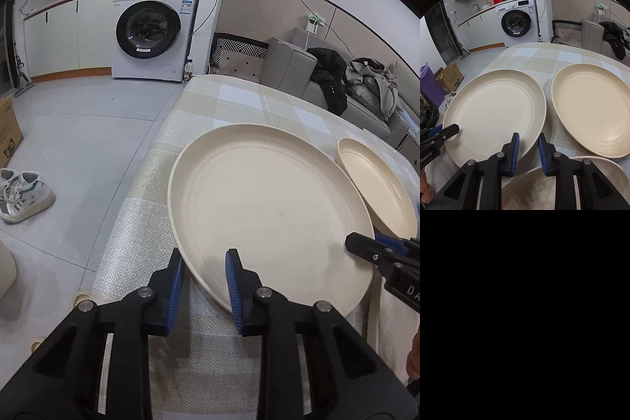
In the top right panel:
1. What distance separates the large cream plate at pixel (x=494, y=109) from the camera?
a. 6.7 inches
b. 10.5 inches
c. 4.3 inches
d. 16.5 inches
a
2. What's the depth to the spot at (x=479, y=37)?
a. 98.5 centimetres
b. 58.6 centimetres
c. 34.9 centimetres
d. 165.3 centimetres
d
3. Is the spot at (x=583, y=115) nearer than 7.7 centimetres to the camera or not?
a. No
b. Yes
a
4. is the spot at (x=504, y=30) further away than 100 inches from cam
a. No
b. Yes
a
